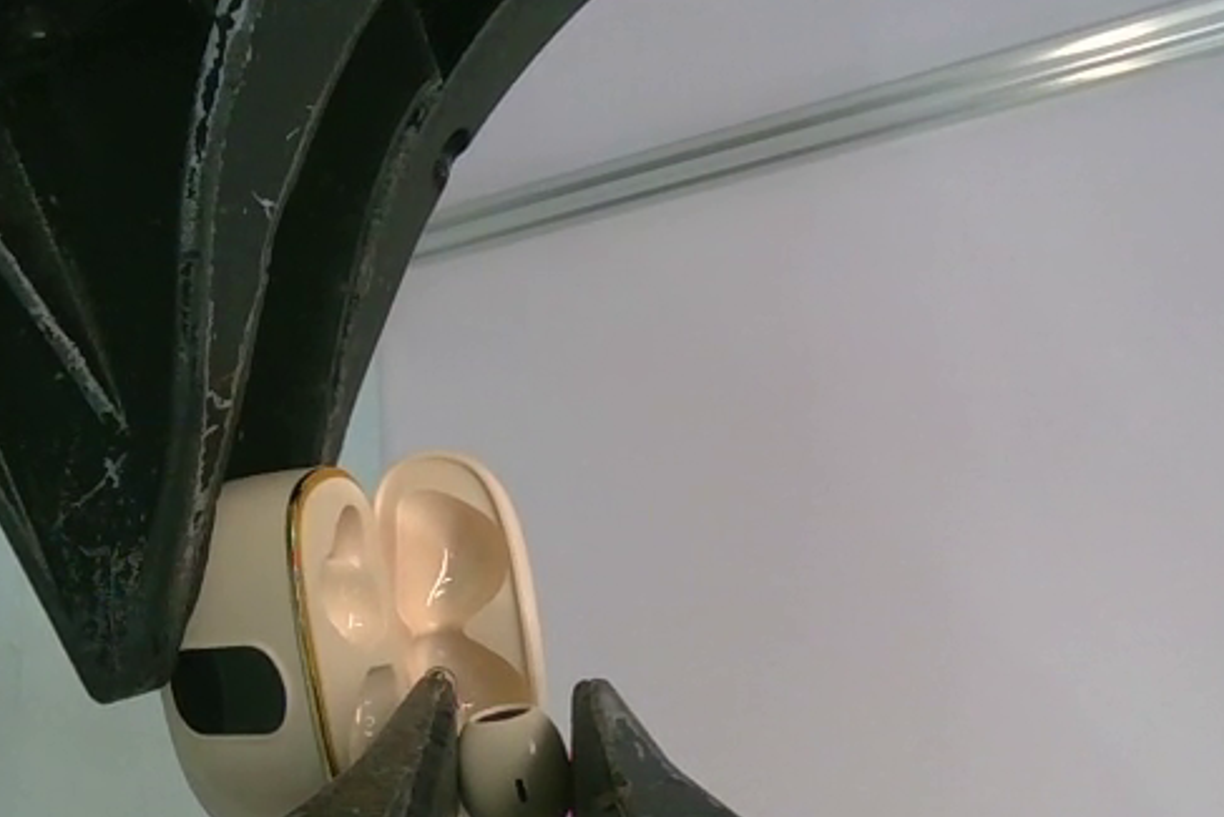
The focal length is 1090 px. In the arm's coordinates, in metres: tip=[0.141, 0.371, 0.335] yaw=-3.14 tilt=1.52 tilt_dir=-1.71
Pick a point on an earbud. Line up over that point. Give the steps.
Earbud: pixel (511, 752)
Where the gripper would land: (507, 697)
Gap right in the image: about -0.012 m
Gap up in the image: about -0.013 m
Image right, in the arm's axes = (cos(yaw), sin(yaw)) = (cos(-3.14), sin(-3.14)) = (-1.000, -0.002)
Image up, in the arm's axes = (-sin(yaw), cos(yaw)) = (0.002, -1.000)
Move = gap right * image right + gap up * image up = -0.012 * (-1.000, -0.002) + (-0.013) * (0.002, -1.000) = (0.012, 0.013) m
New position = tip + move = (0.141, 0.371) + (0.012, 0.013) = (0.153, 0.384) m
Distance to move = sqrt(0.012^2 + 0.013^2) = 0.018 m
Lined up already (within 0.02 m)? 0.018 < 0.02, so yes
